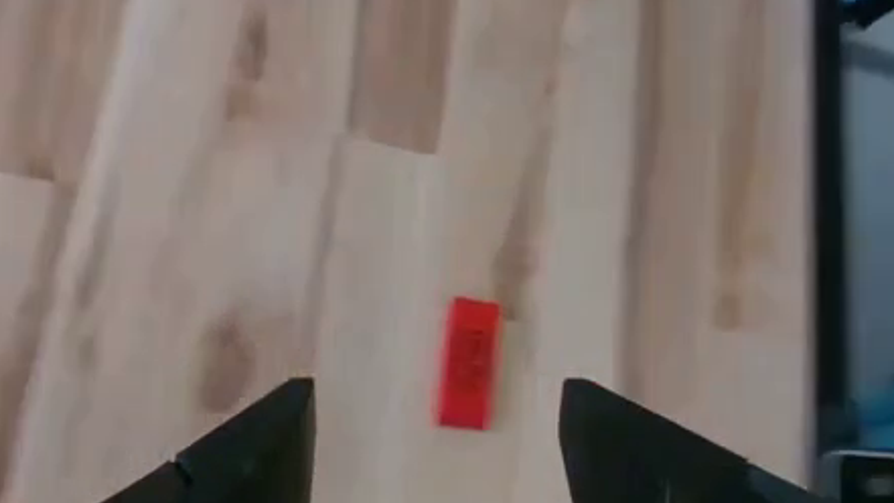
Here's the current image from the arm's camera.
From the jaws, how far left or right is the eraser located at (471, 362)? (in m)
Right 0.021 m
Tell me whether the jaws would still fall short of the eraser located at (471, 362) once pushed 0.06 m along their axis. Yes or no?
Yes
